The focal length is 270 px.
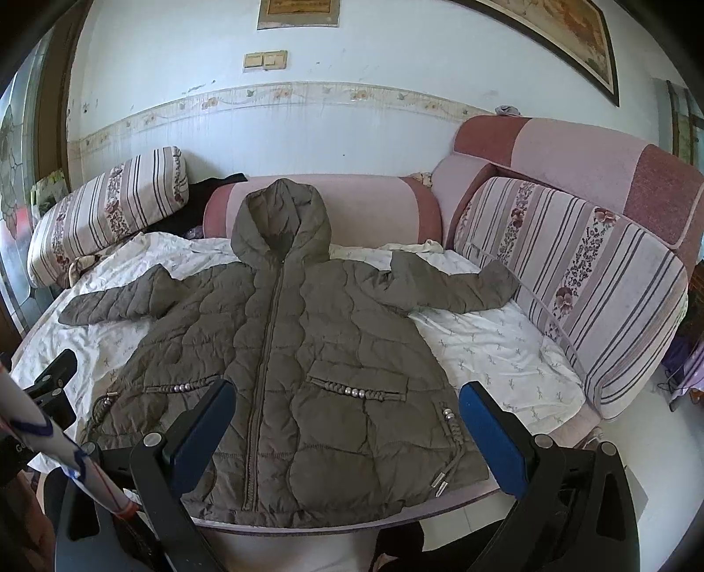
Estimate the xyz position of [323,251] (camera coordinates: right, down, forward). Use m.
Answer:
(-0.066, -0.141, 0.730)

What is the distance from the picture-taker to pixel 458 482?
23.9 cm

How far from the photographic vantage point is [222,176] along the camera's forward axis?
3.206ft

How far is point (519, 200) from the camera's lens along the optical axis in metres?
0.582

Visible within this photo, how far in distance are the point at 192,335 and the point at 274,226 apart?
44.7 cm

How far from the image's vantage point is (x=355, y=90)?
825mm

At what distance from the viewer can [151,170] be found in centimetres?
69.8

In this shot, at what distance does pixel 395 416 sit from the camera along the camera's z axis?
1.105 ft

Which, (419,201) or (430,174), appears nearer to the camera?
(419,201)

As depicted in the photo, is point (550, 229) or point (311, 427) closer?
point (311, 427)

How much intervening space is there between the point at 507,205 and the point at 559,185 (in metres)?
0.191

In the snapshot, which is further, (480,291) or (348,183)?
(348,183)

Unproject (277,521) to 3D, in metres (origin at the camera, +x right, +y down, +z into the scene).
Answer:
(-0.073, 0.230, 0.208)

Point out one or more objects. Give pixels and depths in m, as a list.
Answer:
- pink bolster [374, 207]: 0.846 m

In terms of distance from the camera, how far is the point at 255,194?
73.6cm

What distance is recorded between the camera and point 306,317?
52.2cm

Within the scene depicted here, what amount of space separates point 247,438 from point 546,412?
469mm

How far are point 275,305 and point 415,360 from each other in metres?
0.298
